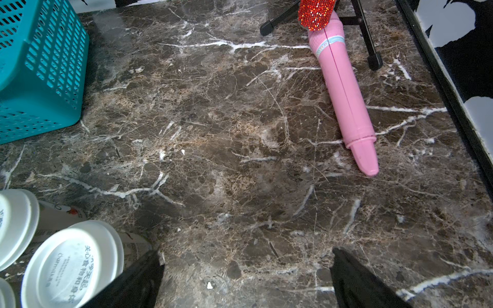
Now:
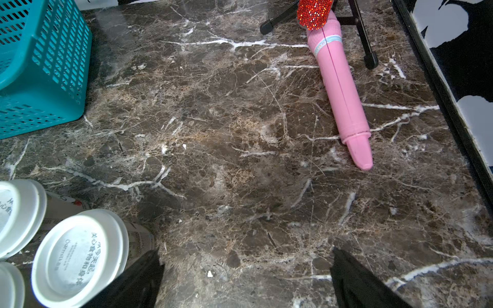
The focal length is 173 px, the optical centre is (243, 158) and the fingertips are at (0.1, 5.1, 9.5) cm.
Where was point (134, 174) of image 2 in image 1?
[131, 181]
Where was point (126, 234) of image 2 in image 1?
[122, 247]
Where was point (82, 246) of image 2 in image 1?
[75, 259]
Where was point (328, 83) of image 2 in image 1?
[330, 85]
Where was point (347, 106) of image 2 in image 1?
[351, 108]
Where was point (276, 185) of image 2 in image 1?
[277, 192]
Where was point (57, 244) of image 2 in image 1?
[49, 257]
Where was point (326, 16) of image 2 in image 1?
[328, 16]
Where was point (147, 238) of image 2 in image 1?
[144, 249]
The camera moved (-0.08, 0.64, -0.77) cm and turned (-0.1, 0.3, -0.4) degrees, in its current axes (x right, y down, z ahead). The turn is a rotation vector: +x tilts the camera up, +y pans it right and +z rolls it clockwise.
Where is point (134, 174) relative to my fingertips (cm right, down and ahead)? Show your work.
In image 1: (131, 181)
Lens distortion: small
Corrected for the turn = (131, 181) rotated by (0.1, -0.3, 0.4) degrees = (130, 180)
Disparity in y = 180 - 174 = 6 px, too small to triangulate
Depth by eye ≈ 24.5 cm
Right of the camera = (x - centre x) × depth / focal length = (134 - 243) × 24.5 / 173 = -15.4 cm
Down from the camera = (y - centre y) × depth / focal length = (174 - 158) × 24.5 / 173 = 2.3 cm
From the fingertips = (right, down, depth) - fingertips = (-15.4, 2.3, 24.5) - (0.1, 5.1, 9.5) = (-15.5, -2.8, 15.0) cm
Would closing now pinch that exact spot? no
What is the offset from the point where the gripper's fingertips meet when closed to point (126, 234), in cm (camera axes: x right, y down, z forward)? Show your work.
In image 1: (122, 247)
Lens distortion: small
Corrected for the turn = (122, 247) rotated by (0.1, -0.3, 0.4) degrees = (120, 246)
Disparity in y = 246 - 234 = 12 px
Pixels from centre = 246 - 158 = 88 px
Depth = (focal length × move down - pixels from centre × move ahead) / disparity = (173 × 0.64 - 88 × (-0.77)) / 12 = (110.72 - (-67.76)) / 12 = 178.48 / 12 = 14.9 cm
Right of the camera ≈ -10.1 cm
Down from the camera ≈ 6.2 cm
From the fingertips = (right, down, depth) - fingertips = (-10.1, 6.2, 14.9) - (0.1, 5.1, 9.5) = (-10.2, 1.1, 5.4) cm
Would closing now pinch that exact spot? no
